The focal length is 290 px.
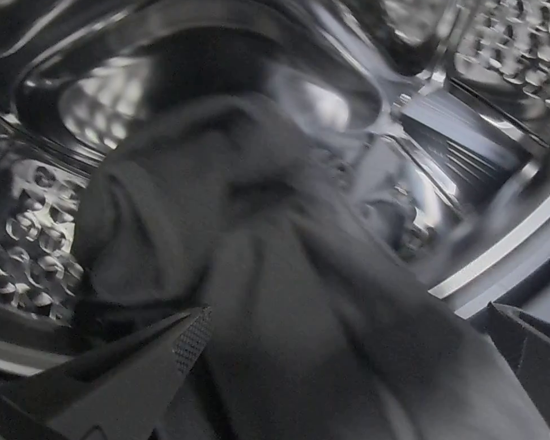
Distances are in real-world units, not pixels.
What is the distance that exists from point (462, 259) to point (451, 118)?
0.533 ft

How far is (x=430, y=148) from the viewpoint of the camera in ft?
0.81

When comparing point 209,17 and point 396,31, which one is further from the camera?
point 396,31

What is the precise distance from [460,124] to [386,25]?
0.12m

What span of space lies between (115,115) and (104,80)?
38mm

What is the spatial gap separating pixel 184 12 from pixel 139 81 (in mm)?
81

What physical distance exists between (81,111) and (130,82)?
5.8 centimetres

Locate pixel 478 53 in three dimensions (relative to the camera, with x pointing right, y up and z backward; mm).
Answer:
(203, 165, -218)

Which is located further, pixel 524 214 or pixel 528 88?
pixel 528 88

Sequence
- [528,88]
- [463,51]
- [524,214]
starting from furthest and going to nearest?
1. [463,51]
2. [528,88]
3. [524,214]

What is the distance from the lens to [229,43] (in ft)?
0.72

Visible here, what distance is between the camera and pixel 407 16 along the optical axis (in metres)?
0.23

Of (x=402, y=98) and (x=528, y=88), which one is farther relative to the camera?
(x=402, y=98)

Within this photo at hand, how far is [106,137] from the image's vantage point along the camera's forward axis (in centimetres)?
27.7

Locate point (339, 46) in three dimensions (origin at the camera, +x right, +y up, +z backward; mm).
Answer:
(53, 158, -233)

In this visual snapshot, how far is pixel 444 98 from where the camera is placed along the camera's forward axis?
0.26 meters

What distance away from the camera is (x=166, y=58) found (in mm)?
222

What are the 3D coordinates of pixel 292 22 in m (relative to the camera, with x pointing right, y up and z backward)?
(0.008, 0.159, -0.206)

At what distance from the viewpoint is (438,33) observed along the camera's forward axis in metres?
0.24

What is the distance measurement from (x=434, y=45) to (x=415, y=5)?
0.180 ft

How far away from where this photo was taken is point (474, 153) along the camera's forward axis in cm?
19.4

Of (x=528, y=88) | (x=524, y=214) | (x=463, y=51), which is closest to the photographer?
(x=524, y=214)

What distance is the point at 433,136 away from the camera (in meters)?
0.23
